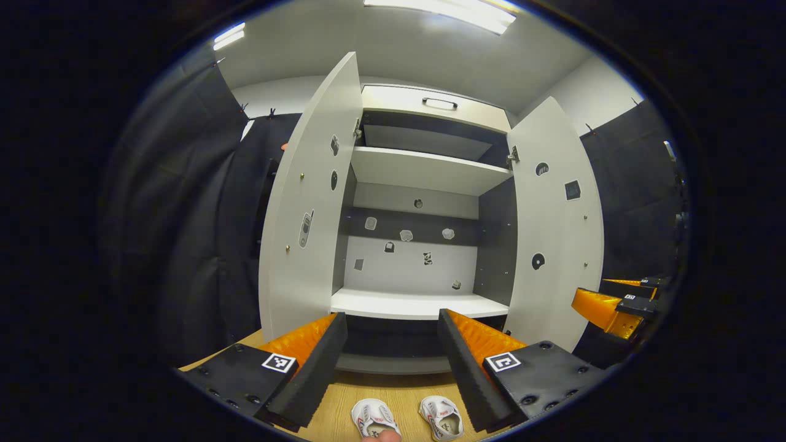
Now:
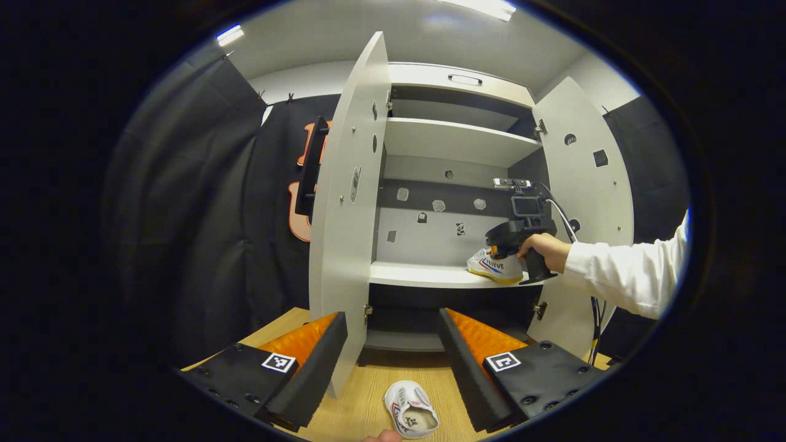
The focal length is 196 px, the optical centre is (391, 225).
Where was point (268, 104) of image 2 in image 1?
[249, 118]
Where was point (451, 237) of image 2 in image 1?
[418, 267]
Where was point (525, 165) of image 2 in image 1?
[496, 194]
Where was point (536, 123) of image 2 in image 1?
[510, 150]
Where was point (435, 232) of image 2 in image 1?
[402, 262]
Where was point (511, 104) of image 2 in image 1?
[485, 130]
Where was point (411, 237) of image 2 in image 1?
[378, 266]
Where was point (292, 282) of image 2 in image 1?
hidden
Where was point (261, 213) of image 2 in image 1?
[235, 232]
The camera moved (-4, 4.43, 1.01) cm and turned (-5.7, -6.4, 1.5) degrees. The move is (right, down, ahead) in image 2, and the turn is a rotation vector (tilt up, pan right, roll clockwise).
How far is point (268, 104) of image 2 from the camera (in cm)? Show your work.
Same point in image 1: (249, 118)
Lens distortion: too large to triangulate
Depth ≈ 79.3 cm
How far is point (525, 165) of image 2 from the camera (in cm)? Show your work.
Same point in image 1: (496, 194)
Lens distortion: too large to triangulate
Depth ≈ 52.3 cm
